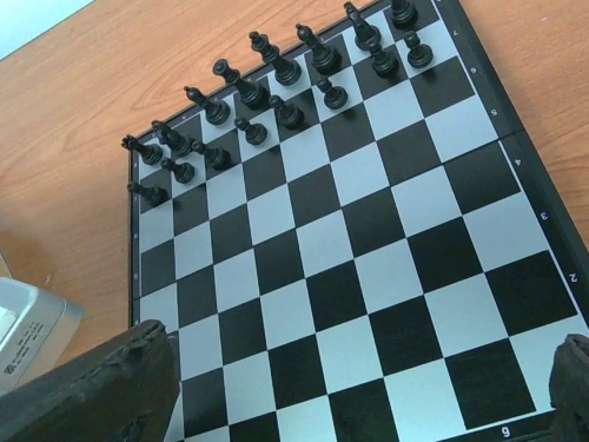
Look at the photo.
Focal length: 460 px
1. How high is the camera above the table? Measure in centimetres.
24.2 centimetres
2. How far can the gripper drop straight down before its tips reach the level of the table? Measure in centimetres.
14.9 centimetres
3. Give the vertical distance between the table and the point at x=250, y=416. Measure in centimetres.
1.7 centimetres
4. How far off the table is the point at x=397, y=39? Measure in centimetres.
1.6 centimetres
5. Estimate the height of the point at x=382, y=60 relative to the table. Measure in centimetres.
2.5 centimetres
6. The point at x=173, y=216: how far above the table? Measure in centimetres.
1.6 centimetres
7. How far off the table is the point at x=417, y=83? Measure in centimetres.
1.6 centimetres
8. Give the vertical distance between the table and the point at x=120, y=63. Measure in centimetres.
0.0 centimetres
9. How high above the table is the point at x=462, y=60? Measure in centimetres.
1.6 centimetres
